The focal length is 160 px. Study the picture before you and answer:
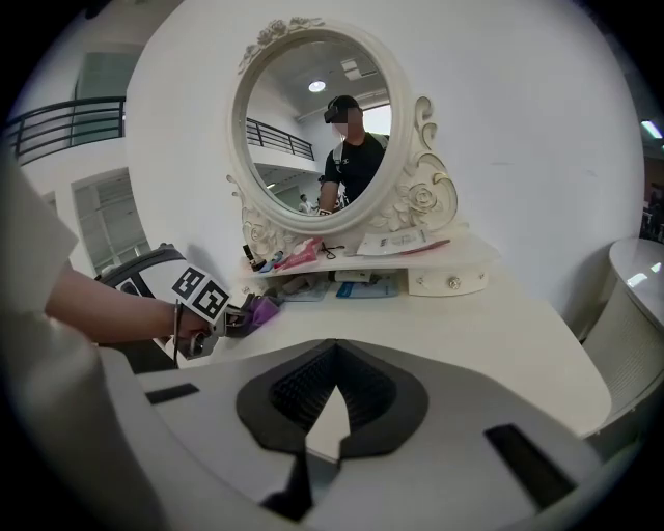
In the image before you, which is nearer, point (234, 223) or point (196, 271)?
point (196, 271)

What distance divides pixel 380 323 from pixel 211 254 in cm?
87.3

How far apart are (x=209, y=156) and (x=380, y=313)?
30.77 inches

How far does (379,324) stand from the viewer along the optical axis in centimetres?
27.8

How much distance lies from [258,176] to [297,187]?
491.5 cm

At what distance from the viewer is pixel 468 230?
312mm

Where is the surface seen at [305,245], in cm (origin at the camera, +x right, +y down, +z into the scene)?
(-7.6, -4.7, 38.5)

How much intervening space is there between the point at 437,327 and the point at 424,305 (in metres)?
0.06

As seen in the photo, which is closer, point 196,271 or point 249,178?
point 196,271

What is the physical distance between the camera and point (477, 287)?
25.5 centimetres

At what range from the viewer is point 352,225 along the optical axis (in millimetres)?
391

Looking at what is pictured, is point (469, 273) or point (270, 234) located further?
point (270, 234)

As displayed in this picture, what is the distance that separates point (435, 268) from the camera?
26.7 cm

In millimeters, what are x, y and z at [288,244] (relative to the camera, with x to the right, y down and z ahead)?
(-151, -64, 491)

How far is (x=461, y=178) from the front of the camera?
0.977 ft

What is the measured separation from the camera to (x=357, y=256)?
0.35 metres

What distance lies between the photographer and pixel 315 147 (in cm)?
454.7

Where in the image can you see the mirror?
[301, 156]
